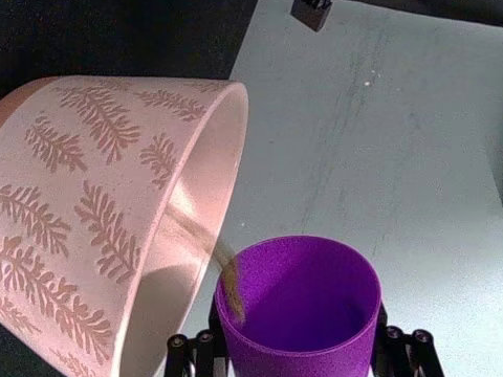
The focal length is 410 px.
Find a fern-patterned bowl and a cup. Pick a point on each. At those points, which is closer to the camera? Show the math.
Fern-patterned bowl: pixel (69, 217), depth ≈ 12.0 cm
Cup: pixel (299, 311), depth ≈ 16.4 cm
Compare the depths: 12.0 < 16.4
Closer: fern-patterned bowl
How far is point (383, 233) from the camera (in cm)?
73.7
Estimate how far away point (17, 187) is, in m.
0.127
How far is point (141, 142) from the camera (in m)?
0.125
